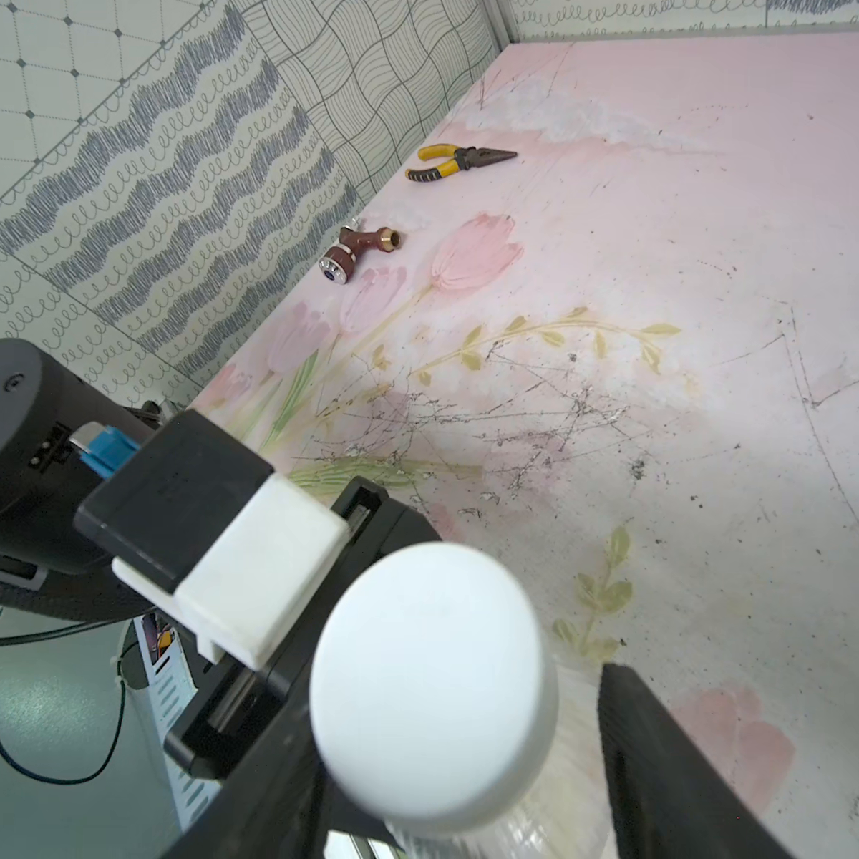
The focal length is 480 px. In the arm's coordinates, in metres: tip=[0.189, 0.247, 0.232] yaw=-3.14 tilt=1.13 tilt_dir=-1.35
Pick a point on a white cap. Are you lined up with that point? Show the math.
White cap: pixel (432, 672)
Spot straight below the gripper: (468, 694)
Error right in the image ≈ 0.007 m (as if seen from straight overhead; perspective puts the point's pixel left of the landing spot)
Error up in the image ≈ -0.002 m
Image right, in the arm's axes = (cos(yaw), sin(yaw)) = (cos(-3.14), sin(-3.14)) = (-1.000, -0.002)
Image up, in the arm's axes = (-sin(yaw), cos(yaw)) = (0.002, -1.000)
Move = error right × image right + error up × image up = 0.007 × (-1.000, -0.002) + (-0.002) × (0.002, -1.000) = (-0.007, 0.002) m
Target = tip + move = (0.189, 0.247) + (-0.007, 0.002) = (0.182, 0.249) m
Distance to move = √((-0.007)² + 0.002²) = 0.007 m
Lined up (within 0.02 m)? 0.007 < 0.02, so yes
